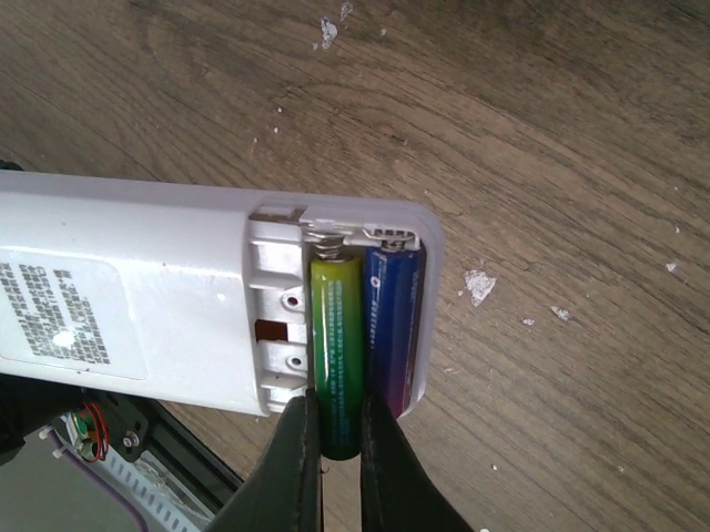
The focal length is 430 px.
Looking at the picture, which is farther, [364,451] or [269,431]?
[269,431]

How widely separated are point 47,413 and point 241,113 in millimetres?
308

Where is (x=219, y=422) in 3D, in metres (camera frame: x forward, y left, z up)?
(0.354, 0.110, -0.129)

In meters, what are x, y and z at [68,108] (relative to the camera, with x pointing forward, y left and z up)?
(0.336, 0.223, 0.124)

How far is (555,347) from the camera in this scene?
22.8 cm

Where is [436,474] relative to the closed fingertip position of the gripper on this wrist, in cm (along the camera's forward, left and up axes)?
(18.4, -5.3, -10.1)

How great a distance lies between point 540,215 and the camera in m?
0.216

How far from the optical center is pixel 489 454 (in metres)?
0.259

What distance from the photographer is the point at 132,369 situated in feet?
0.331

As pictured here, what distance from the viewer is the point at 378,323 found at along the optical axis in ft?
0.274

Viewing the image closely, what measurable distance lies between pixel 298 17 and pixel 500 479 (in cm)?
29.6

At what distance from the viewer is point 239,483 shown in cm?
35.9

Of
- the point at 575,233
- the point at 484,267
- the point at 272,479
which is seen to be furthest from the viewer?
the point at 484,267

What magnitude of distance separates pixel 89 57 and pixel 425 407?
1.122 ft

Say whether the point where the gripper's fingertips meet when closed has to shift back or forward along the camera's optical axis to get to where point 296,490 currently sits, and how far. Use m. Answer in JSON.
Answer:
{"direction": "back", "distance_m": 0.033}

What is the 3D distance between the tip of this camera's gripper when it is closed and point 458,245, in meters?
0.159

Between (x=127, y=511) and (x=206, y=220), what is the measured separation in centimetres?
48.7

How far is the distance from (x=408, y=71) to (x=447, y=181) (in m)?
0.061

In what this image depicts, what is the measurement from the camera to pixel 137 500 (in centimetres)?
42.9

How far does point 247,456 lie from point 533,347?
0.796 ft

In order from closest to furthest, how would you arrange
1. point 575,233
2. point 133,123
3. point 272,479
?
point 272,479 → point 575,233 → point 133,123

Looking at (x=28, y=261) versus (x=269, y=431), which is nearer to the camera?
(x=28, y=261)

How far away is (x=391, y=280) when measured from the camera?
0.264 feet

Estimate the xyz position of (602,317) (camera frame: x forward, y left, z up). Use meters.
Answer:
(0.215, -0.125, -0.026)

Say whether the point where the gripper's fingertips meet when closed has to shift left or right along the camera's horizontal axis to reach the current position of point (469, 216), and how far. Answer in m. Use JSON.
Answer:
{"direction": "right", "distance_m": 0.061}

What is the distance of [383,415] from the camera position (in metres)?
0.084
